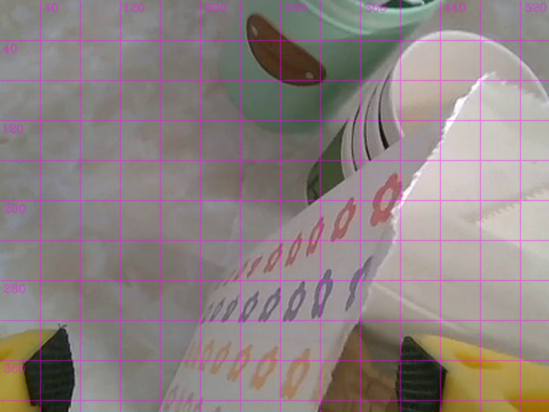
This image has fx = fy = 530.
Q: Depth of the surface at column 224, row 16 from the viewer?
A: 0.408 meters.
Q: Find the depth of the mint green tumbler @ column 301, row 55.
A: 0.301 meters.
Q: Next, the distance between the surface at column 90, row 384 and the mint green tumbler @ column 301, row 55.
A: 0.232 meters.
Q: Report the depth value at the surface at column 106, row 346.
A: 0.325 meters.
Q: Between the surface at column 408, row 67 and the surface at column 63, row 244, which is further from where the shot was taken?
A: The surface at column 63, row 244.
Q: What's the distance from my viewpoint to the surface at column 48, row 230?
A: 0.331 meters.
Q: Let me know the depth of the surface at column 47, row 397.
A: 0.091 meters.
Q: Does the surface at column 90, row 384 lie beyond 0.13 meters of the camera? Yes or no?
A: Yes.
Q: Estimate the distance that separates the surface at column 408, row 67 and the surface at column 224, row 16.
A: 0.202 meters.
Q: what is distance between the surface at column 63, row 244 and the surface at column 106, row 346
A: 0.070 meters.
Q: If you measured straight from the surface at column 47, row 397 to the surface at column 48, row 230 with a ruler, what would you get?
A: 0.264 meters.
